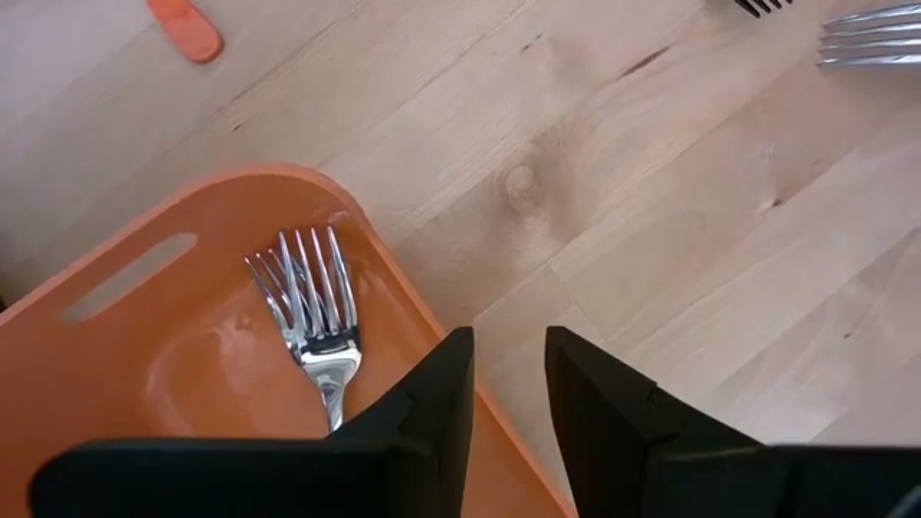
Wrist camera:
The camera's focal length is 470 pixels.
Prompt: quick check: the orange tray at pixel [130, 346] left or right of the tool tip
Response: Left

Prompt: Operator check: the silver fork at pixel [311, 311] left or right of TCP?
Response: Left

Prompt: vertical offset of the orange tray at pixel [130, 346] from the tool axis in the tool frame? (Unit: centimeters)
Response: 3.7 cm down

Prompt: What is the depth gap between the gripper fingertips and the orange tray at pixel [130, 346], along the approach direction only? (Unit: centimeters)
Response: 6.3 cm

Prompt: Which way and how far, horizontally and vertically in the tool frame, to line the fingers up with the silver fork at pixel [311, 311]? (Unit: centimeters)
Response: 7.5 cm left and 3.1 cm down

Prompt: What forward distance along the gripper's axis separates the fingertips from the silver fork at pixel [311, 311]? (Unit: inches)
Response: 3.2 in

